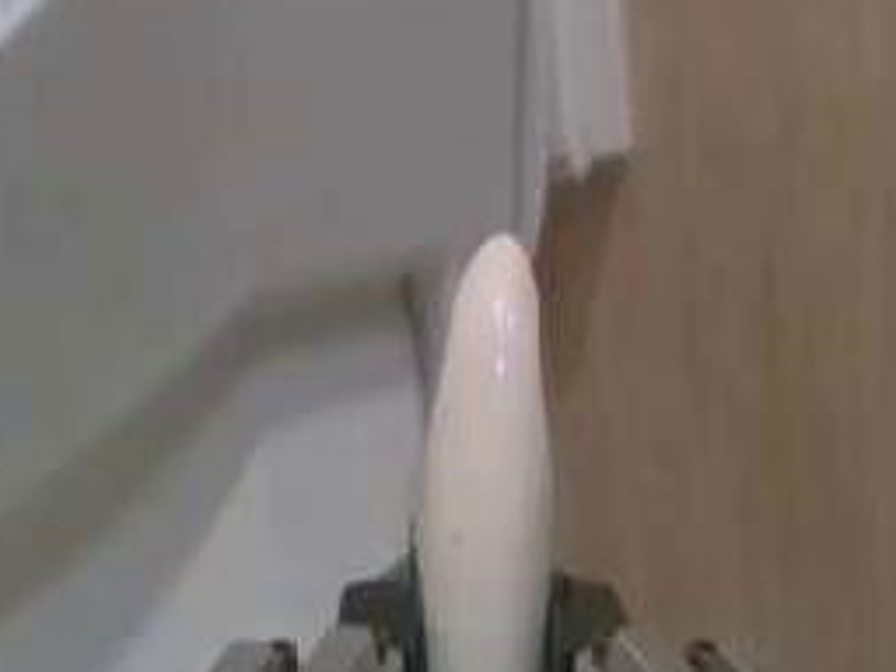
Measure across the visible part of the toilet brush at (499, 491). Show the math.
Actual size: about 2.0 cm
Edges: (425, 491), (551, 491)
Apparent size = 551 - 425 = 126 px
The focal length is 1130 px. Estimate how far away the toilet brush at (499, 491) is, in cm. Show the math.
Depth = focal length * actual size / apparent size = 1130 * 2.0 / 126 = 17.9 cm
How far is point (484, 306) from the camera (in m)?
0.190
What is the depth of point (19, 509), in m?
0.251
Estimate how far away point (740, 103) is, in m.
0.601
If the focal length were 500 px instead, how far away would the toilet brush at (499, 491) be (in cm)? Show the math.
Depth = focal length * actual size / apparent size = 500 * 2.0 / 126 = 7.9 cm
